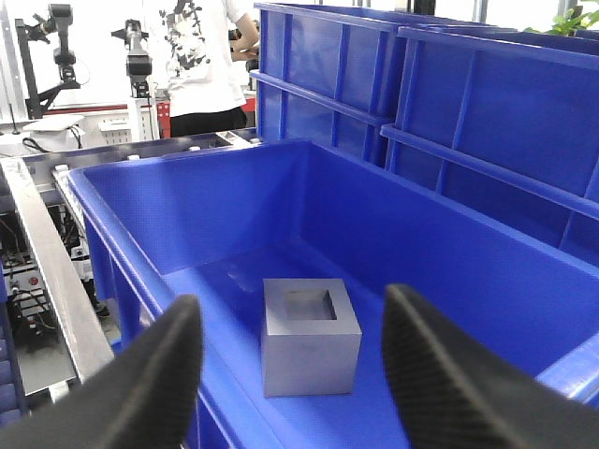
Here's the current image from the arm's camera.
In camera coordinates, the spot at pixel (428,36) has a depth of 66.4 centimeters.
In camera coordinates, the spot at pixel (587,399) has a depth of 26.4 centimeters.
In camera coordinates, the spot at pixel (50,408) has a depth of 7.0 centimeters.
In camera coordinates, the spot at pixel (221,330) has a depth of 53.5 centimeters.
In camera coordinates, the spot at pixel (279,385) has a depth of 44.7 centimeters.
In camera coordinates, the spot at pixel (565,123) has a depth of 54.0 centimeters.
